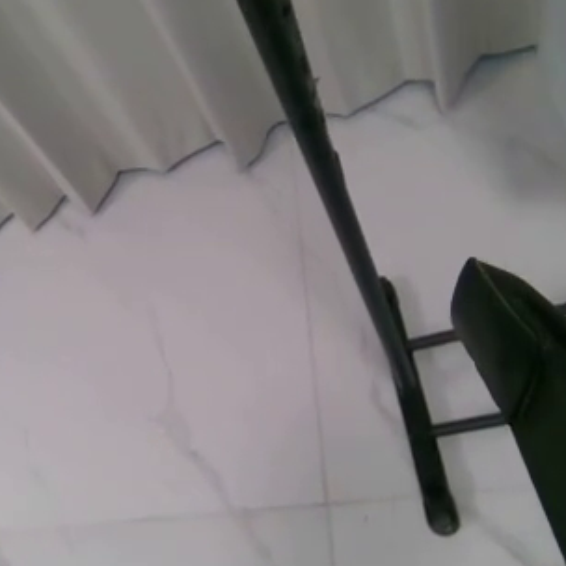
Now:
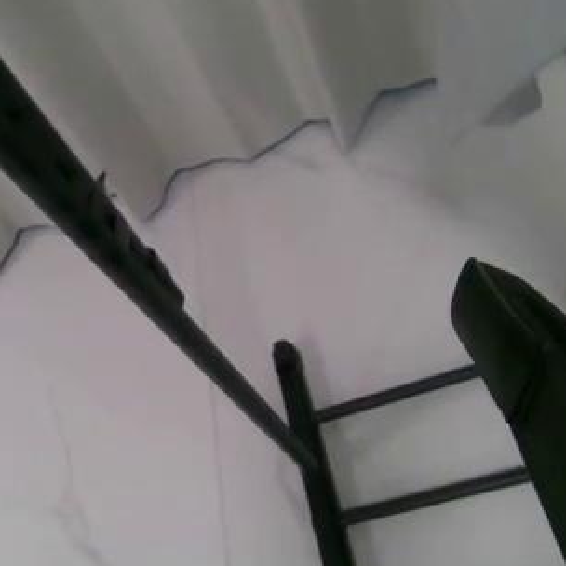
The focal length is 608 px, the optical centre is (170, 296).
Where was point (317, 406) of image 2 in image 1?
[410, 336]
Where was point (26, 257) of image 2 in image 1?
[127, 196]
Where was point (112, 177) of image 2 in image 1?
[221, 127]
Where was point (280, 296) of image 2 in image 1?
[376, 239]
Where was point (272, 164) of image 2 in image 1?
[370, 121]
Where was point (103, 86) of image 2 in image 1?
[224, 35]
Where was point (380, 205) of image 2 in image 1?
[477, 161]
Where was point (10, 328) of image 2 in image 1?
[110, 260]
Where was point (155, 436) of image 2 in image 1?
[254, 357]
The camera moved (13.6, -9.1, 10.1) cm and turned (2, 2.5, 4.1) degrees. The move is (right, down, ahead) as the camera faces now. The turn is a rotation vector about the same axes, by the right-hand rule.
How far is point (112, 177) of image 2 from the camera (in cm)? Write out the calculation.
Match in image 1: (221, 127)
Lens distortion: small
Without the rotation = (221, 127) rotated by (-2, -2.5, -4.1) degrees = (183, 148)
Parallax in x = 183 − 112 = 71 px
Pixels from centre = 183 − 170 = 13 px
Depth = (focal length × move right − pixels from centre × move ahead) ÷ parallax = (608 × 13.6 − 13 × 10.1) ÷ 71 = (8268.8 − 131.3) ÷ 71 = 8137.5 ÷ 71 = 114.6 cm
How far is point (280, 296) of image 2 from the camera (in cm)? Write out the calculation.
Match in image 1: (376, 239)
Lens distortion: small
Without the rotation = (376, 239) rotated by (-2, -2.5, -4.1) degrees = (343, 248)
Parallax in x = 343 − 280 = 63 px
Pixels from centre = 343 − 170 = 173 px
Depth = (focal length × move right − pixels from centre × move ahead) ÷ parallax = (608 × 13.6 − 173 × 10.1) ÷ 63 = (8268.8 − 1747.3) ÷ 63 = 6521.5 ÷ 63 = 103.5 cm
